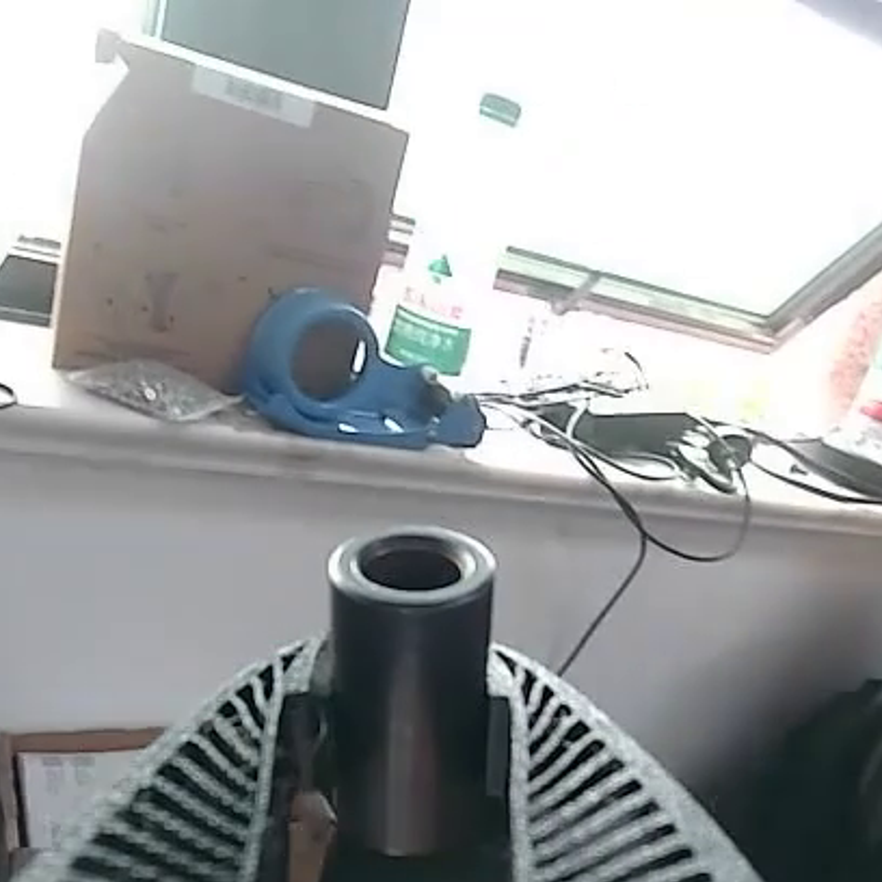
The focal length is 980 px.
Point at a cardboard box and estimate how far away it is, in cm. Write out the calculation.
Pixel: (236, 184)
Endpoints: (77, 198), (383, 255)
Size in the image = √((383 - 77)² + (255 - 198)²) = 311 px
Actual size ≈ 19.4 cm
Distance = focal length · actual size / size in the image = 980 · 19.4 / 311 = 61.1 cm
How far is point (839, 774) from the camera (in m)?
0.816
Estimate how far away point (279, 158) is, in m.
0.605
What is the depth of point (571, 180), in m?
0.917
